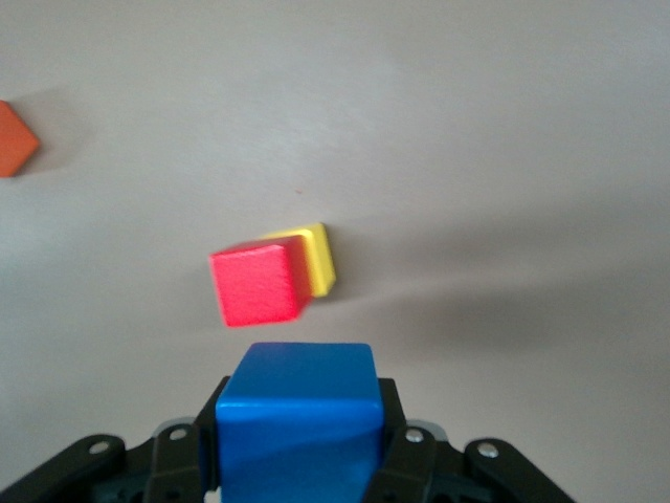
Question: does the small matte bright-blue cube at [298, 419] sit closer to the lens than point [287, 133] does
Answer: yes

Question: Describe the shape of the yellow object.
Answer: It looks like a block with flat sides and straight edges, though part of it is hidden.

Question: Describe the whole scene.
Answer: A black gripper at the bottom of the view has a blue block between its fingers, above a plain grey surface. Beyond it, a red block sits in front of a yellow one, and an orange block is partly cut off at the left edge. Soft shadows fall across the surface.

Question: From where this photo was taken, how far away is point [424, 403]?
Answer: about 35.1 centimetres

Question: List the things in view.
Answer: Four coloured blocks and a black gripper.

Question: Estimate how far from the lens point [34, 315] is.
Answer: about 39.3 centimetres

